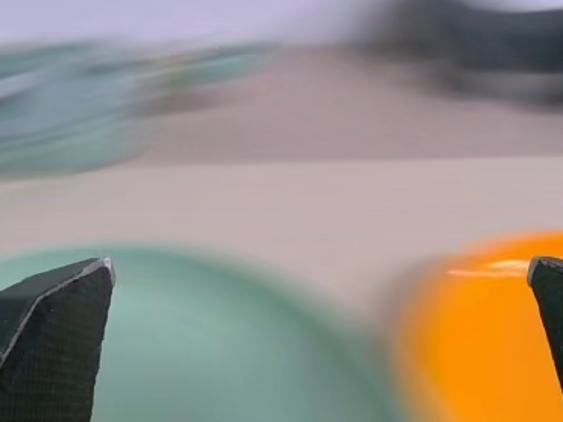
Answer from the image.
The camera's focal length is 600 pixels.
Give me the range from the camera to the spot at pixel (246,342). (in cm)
21.7 cm
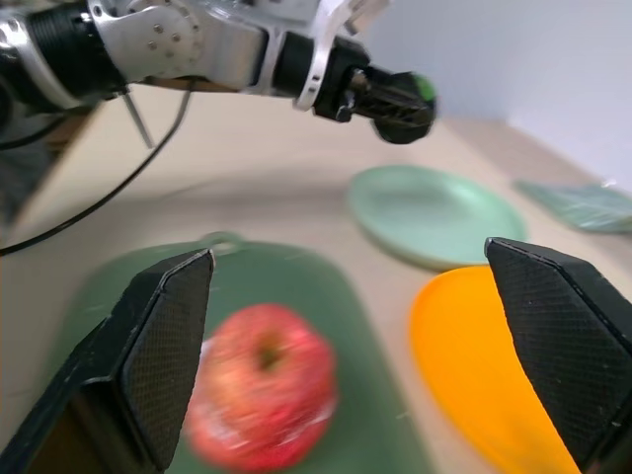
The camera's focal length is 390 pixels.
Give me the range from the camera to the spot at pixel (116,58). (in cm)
25.5 cm
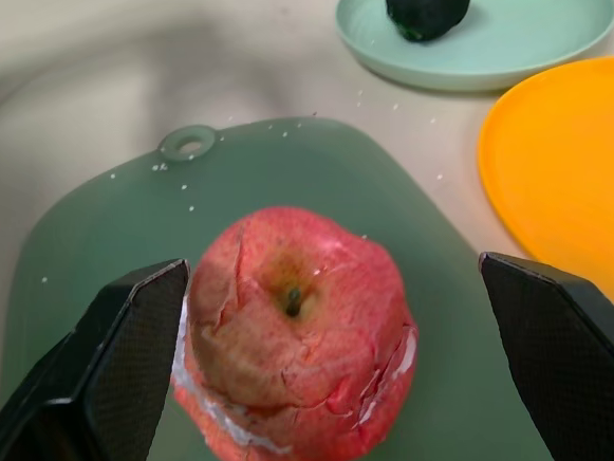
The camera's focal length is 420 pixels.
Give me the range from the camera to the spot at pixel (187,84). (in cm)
30.8 cm
